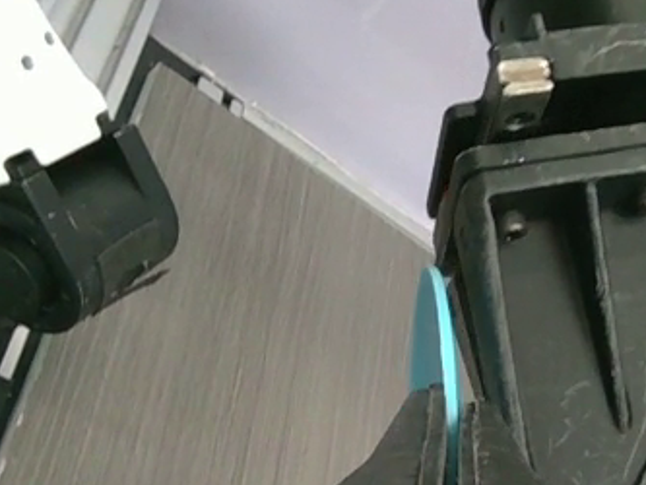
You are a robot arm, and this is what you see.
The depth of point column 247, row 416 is 55.3 cm.
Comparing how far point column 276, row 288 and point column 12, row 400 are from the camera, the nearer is point column 12, row 400.
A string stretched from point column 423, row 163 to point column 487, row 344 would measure 64.0 cm.
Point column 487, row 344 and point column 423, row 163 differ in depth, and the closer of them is point column 487, row 344.
